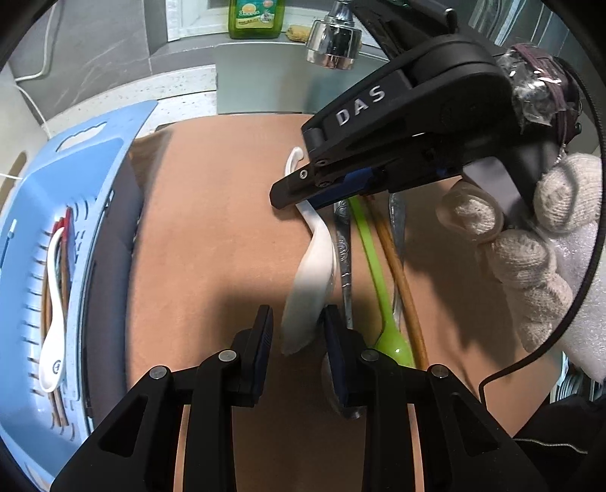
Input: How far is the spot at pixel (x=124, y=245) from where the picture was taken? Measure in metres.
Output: Close to 0.134 m.
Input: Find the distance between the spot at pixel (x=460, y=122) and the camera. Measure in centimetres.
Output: That's 6.1 cm.
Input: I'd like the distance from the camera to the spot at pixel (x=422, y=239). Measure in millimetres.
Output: Approximately 179 mm.
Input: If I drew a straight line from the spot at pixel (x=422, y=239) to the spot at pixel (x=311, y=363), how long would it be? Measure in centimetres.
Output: Looks like 13.4 cm.
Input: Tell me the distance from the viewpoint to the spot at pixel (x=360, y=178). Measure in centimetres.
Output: Maybe 14.1 cm.
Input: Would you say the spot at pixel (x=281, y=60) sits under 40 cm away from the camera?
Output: Yes.
